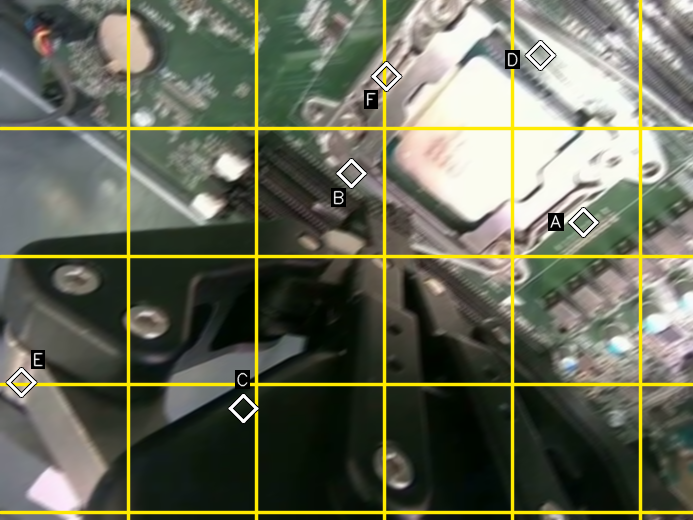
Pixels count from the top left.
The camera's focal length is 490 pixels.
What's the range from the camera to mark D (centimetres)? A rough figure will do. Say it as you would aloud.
Fourteen centimetres.
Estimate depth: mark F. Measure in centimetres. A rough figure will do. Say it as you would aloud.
Fifteen centimetres.
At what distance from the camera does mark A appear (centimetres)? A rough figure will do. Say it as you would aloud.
Seventeen centimetres.
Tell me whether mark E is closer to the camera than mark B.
Yes.
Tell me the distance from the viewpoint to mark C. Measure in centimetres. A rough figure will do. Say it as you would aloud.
Seven centimetres.
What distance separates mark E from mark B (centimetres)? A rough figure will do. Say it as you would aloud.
Twelve centimetres.
